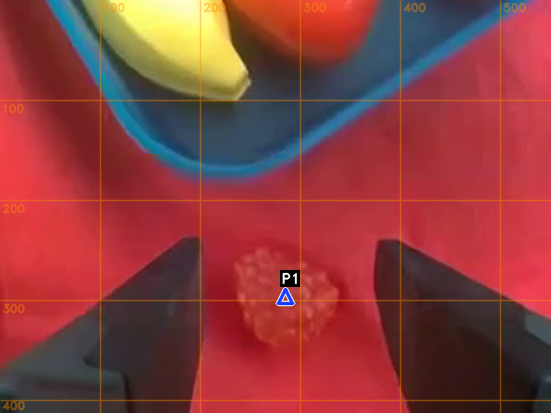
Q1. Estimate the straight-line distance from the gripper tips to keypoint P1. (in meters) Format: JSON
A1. {"answer_m": 0.034}

